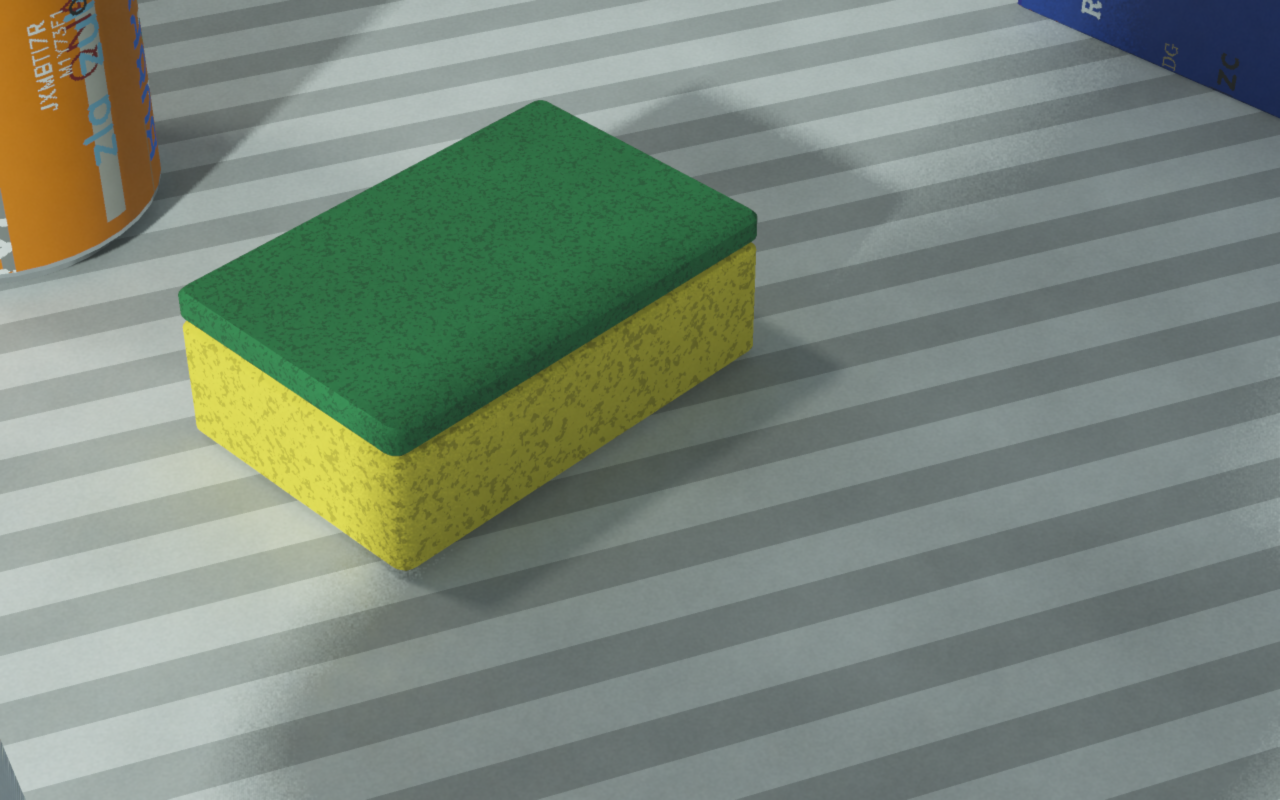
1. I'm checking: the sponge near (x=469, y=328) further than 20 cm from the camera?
yes
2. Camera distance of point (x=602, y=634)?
roughly 40.8 cm
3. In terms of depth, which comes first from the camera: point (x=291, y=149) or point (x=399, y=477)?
point (x=399, y=477)
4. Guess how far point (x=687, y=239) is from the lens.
roughly 44.1 cm
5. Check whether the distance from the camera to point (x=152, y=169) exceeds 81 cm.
no
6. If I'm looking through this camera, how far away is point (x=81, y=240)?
roughly 48.3 cm
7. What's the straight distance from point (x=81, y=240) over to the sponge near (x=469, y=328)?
roughly 10.3 cm
